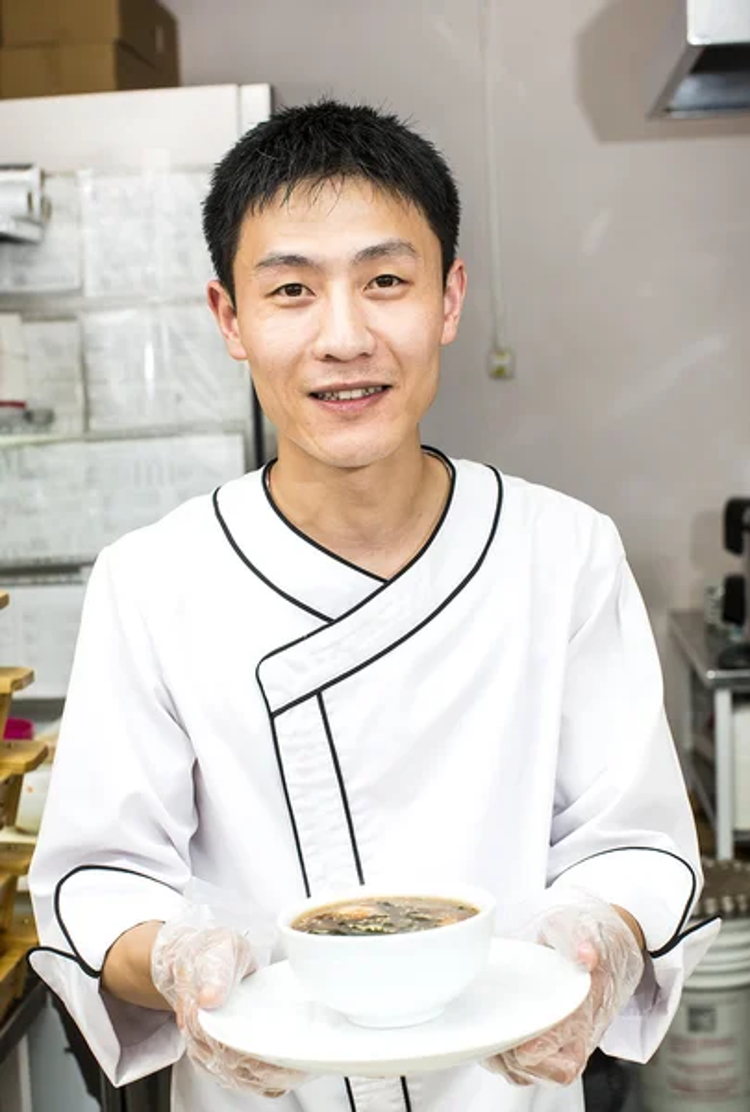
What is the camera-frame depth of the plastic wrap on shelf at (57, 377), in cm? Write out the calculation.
Edge pixels: (52, 320), (59, 435)
Actual span across the line of sight ≈ 23.4 cm
Apparent span = √((59 - 52)² + (435 - 320)²) = 115 px
Focal length ≈ 1340 px
Depth = focal length · actual span / apparent span = 1340 · 23.4 / 115 = 272.7 cm
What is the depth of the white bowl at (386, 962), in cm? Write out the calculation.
Edge pixels: (281, 942), (491, 942)
Actual span across the line of sight ≈ 13.4 cm
Apparent span = 491 - 281 = 210 px
Depth = focal length · actual span / apparent span = 1340 · 13.4 / 210 = 85.5 cm
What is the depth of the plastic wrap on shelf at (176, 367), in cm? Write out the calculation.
Edge pixels: (86, 376), (248, 376)
Actual span across the line of sight ≈ 32.4 cm
Apparent span = 248 - 86 = 162 px
Depth = focal length · actual span / apparent span = 1340 · 32.4 / 162 = 268.0 cm
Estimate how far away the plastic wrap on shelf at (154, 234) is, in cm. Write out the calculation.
Edge pixels: (81, 235), (204, 236)
Actual span across the line of sight ≈ 24.4 cm
Apparent span = √((204 - 81)² + (236 - 235)²) = 123 px
Depth = focal length · actual span / apparent span = 1340 · 24.4 / 123 = 265.8 cm
